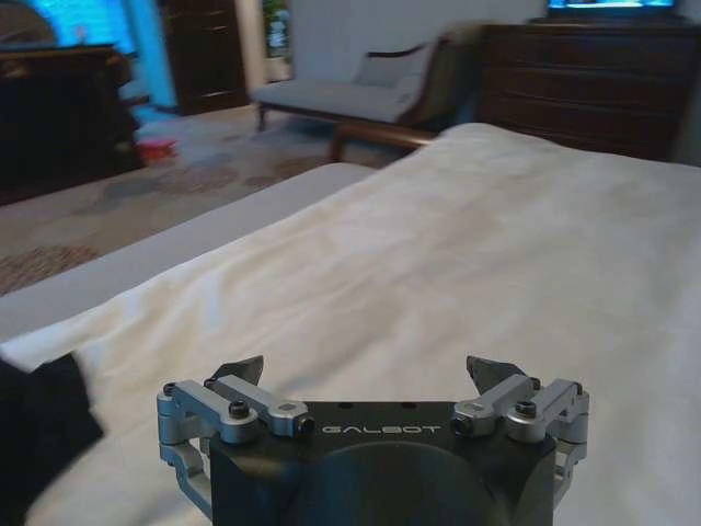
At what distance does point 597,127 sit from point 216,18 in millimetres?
3823

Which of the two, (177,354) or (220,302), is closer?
(177,354)

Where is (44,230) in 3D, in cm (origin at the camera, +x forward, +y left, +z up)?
(223.0, 159.3, 18.4)

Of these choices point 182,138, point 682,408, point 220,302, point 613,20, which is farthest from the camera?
point 182,138

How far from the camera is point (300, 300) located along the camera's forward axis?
594 millimetres

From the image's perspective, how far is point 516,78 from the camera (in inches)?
102.29

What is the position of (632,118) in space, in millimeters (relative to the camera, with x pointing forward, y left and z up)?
(2313, -1548, 798)

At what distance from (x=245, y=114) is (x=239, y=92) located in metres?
0.535

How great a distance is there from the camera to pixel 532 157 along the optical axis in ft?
3.667

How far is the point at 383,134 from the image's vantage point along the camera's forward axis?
1.633m

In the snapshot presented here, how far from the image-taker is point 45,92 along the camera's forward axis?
8.505ft

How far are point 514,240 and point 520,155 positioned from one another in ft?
1.649

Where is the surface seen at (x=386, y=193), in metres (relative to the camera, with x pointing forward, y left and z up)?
(0.954, -0.086, 0.160)

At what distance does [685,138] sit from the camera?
2572mm

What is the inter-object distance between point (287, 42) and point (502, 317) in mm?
4392

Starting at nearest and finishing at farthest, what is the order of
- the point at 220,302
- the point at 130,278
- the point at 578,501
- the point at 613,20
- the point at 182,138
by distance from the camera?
the point at 578,501 → the point at 220,302 → the point at 130,278 → the point at 613,20 → the point at 182,138

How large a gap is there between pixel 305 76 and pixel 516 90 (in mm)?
2360

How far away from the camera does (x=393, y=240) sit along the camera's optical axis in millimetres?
736

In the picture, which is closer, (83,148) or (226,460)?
(226,460)

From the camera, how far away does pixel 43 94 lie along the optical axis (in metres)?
2.593

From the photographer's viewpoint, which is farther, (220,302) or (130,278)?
(130,278)

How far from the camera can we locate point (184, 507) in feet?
1.183

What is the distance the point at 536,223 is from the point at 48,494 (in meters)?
0.792
